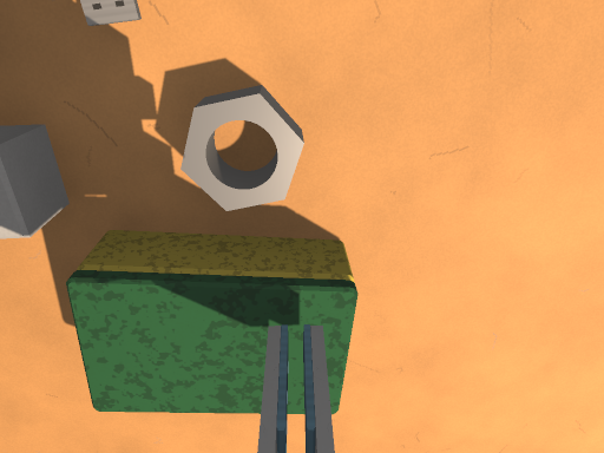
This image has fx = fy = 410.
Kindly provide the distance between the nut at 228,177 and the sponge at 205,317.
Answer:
0.044 m
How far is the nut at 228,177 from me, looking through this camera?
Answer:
0.129 m
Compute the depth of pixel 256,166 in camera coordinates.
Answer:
0.139 m
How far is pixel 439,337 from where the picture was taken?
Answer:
0.177 m
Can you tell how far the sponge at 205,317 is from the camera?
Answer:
0.126 m
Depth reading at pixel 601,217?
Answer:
0.154 m
